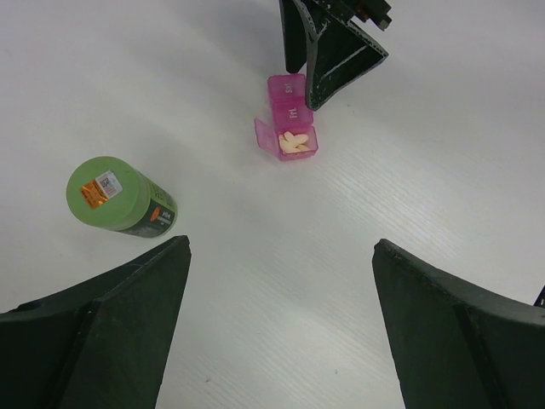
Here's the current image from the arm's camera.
Q: which way to nudge the arm for the green pill bottle, left or right
A: left
Q: Would moving the gripper 3 cm in its pointing direction leave it still before the green pill bottle? Answer yes or no.
A: yes
Q: To grab the pink pill box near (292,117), do I steer left or right?
A: right
